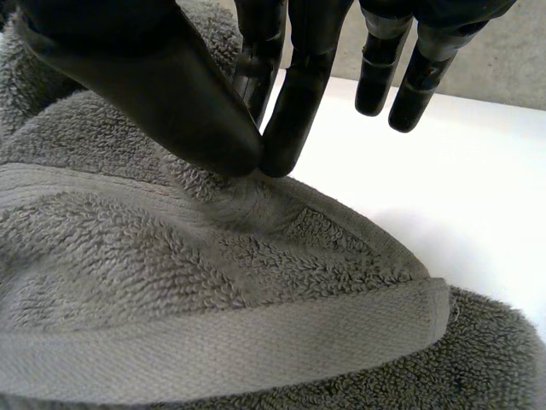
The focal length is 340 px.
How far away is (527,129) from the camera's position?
0.433 metres

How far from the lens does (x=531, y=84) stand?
514 mm

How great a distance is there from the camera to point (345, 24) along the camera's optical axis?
668mm

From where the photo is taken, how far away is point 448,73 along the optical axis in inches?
23.05

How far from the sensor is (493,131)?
429 mm

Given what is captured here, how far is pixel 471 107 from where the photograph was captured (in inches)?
20.47

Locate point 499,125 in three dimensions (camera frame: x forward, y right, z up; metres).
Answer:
(0.445, 0.307, 0.102)

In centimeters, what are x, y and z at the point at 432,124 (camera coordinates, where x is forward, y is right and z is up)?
(44.8, 21.8, 10.4)

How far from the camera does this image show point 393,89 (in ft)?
2.070

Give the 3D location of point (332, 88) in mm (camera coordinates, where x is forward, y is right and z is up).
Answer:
(628, 116, 213)

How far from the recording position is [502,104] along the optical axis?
53.7 cm

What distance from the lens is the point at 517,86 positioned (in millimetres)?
526
